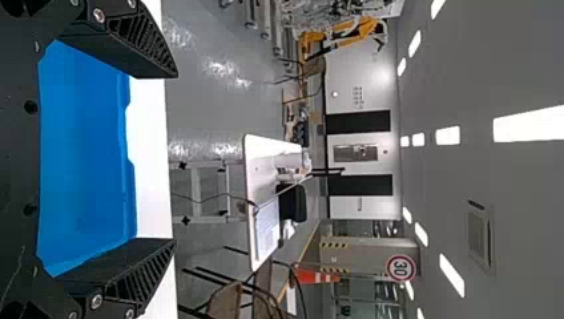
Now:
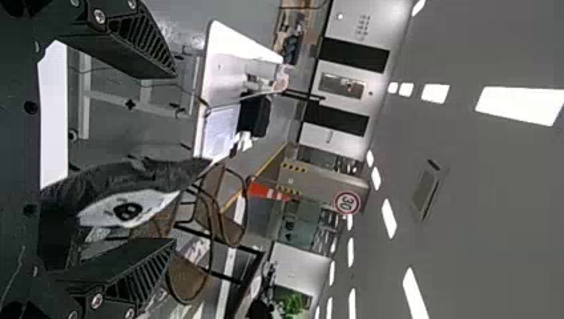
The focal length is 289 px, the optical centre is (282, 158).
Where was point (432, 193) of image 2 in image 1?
[488, 234]
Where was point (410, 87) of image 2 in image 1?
[421, 136]
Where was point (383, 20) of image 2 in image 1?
[374, 86]
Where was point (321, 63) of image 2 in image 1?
[330, 137]
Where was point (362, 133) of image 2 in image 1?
[390, 192]
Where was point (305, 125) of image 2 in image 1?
[332, 199]
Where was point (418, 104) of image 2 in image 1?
[435, 150]
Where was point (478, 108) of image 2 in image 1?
[497, 139]
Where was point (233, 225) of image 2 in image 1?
[293, 318]
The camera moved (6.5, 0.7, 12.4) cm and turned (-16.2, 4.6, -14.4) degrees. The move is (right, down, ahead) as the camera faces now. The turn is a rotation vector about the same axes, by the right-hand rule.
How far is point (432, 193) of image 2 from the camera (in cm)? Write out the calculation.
Same point in image 1: (488, 234)
Lens distortion: small
With the camera's turn undone = (488, 234) rotated by (16.2, -4.6, 14.4) degrees = (433, 191)
Shift in y = 191 − 193 = -2 px, too small to triangulate
Depth by eye ≈ 386.9 cm
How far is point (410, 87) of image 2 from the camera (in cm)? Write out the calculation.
Same point in image 1: (421, 136)
Lens distortion: small
With the camera's turn undone = (421, 136) rotated by (16.2, -4.6, 14.4) degrees = (410, 87)
Shift in x = 410 − 410 = 0 px, too small to triangulate
Depth by eye ≈ 656.9 cm
